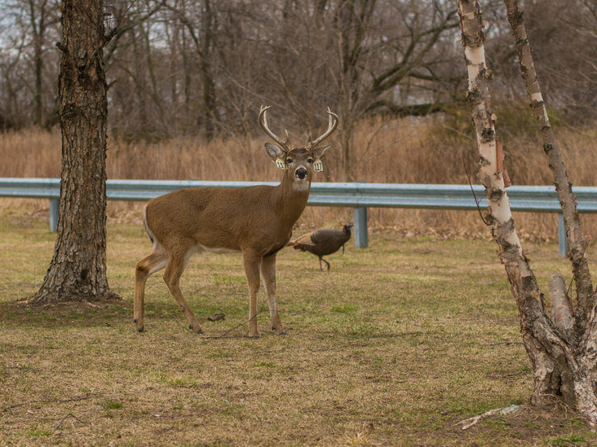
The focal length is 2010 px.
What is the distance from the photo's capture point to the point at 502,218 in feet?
34.4

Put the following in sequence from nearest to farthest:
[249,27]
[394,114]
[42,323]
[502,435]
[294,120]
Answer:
1. [502,435]
2. [42,323]
3. [294,120]
4. [394,114]
5. [249,27]

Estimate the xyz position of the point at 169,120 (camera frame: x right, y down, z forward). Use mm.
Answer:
(-3941, -3158, 61114)

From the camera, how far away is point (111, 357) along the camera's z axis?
14532 mm

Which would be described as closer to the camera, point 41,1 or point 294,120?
point 294,120

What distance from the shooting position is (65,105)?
18741 mm

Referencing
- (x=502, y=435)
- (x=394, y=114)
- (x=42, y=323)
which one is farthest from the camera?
(x=394, y=114)

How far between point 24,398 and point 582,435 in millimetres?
3703

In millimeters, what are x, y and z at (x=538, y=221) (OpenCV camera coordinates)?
(3542, -36, 29622)

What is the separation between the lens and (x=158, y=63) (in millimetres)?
64451

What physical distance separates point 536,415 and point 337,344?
503 cm

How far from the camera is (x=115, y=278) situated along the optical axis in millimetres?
23273

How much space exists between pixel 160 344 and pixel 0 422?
468cm

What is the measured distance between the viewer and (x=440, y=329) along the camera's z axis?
53.8ft

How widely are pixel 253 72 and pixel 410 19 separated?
230 inches

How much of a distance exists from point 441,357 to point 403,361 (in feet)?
1.22

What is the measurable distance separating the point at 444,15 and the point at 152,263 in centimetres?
3460

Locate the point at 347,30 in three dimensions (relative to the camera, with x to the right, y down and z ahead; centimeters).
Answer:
(99, -388, 4026)

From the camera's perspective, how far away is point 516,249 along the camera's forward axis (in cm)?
1052

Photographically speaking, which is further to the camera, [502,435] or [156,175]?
[156,175]

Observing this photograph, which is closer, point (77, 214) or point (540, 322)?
point (540, 322)

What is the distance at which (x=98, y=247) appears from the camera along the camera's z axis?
19119mm

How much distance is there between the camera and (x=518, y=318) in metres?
17.4
